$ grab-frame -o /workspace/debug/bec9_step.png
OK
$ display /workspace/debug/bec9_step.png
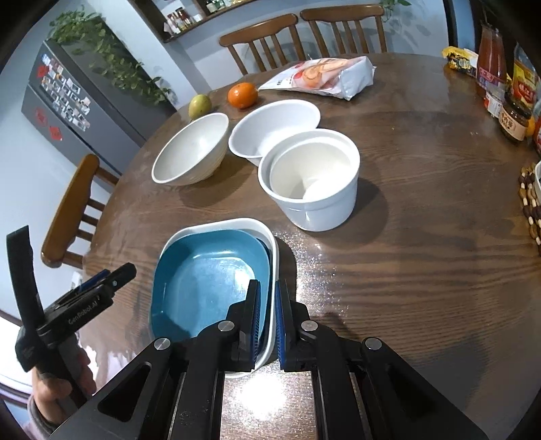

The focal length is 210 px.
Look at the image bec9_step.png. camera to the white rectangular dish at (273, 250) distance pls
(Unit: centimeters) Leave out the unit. 17.3
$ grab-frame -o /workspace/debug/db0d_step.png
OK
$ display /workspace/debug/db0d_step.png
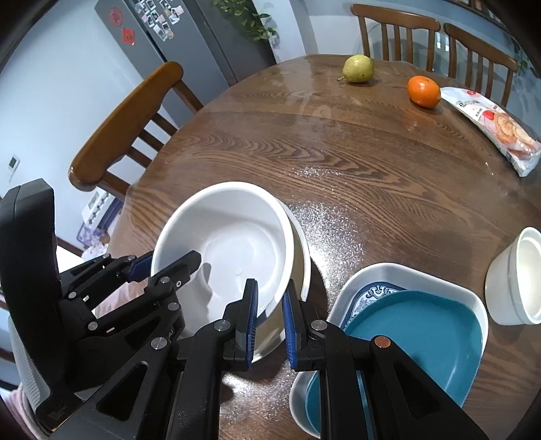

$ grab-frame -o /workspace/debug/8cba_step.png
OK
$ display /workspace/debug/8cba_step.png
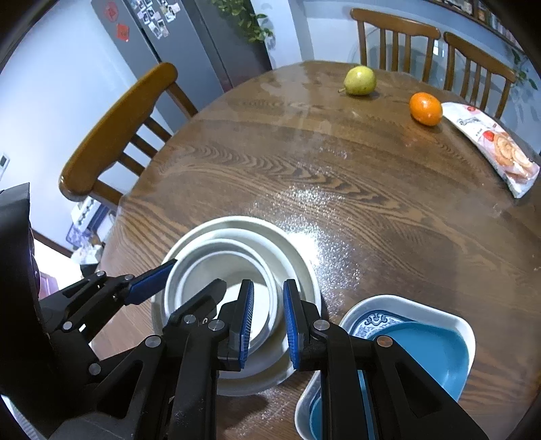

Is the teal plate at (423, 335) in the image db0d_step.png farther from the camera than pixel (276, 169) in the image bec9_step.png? Nope.
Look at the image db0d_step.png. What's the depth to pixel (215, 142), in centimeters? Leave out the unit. 31.6
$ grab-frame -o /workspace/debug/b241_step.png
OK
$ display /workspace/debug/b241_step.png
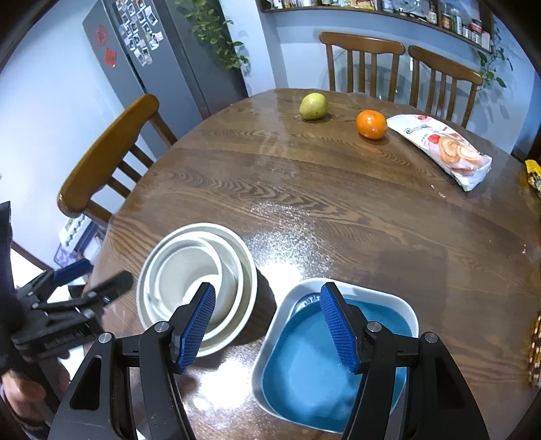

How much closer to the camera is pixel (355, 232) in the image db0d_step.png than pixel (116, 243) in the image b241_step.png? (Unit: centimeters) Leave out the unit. 14.0
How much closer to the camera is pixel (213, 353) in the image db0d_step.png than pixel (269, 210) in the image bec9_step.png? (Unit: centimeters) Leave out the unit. 16.9
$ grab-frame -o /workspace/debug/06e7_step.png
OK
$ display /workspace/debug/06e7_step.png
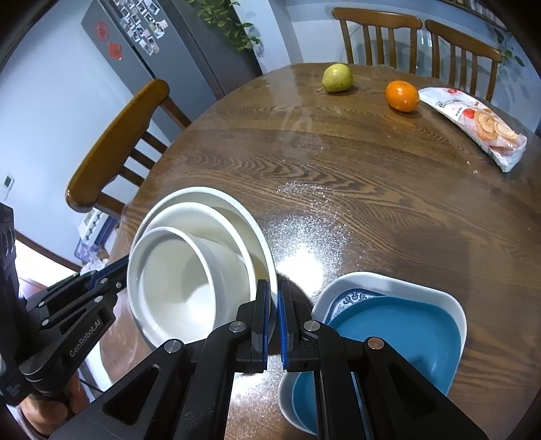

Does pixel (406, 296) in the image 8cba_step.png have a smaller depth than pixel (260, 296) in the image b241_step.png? Yep.
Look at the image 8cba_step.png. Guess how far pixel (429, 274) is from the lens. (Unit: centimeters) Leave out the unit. 16.1
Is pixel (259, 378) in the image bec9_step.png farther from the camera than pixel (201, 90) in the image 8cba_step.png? Nope.
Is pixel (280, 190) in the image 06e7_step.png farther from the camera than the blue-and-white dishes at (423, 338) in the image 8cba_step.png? Yep.
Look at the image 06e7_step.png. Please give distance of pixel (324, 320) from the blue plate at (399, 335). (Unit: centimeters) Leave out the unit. 7.0
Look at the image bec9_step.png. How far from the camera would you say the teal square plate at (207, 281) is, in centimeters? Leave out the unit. 20.7
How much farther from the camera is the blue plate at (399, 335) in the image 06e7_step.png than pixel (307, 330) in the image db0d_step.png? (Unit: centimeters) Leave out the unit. 5.5
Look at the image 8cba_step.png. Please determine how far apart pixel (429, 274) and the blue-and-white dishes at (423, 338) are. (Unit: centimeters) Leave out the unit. 6.9
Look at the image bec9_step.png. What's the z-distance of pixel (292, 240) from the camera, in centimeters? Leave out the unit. 20.4
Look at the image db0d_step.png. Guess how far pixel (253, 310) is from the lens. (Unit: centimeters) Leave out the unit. 9.2
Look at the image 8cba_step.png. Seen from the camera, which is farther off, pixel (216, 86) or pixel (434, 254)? pixel (216, 86)
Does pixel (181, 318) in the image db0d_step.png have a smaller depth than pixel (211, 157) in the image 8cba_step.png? Yep.
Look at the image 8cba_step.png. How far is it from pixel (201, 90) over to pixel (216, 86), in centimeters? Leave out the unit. 13.9
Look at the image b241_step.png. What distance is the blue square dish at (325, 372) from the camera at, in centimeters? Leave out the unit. 16.1
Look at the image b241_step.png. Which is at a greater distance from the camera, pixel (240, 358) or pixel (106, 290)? pixel (240, 358)
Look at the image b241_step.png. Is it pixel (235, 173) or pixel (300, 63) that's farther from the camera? pixel (300, 63)
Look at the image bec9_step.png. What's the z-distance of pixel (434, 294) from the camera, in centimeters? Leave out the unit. 12.8
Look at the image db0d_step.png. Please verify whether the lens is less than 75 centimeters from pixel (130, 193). Yep.
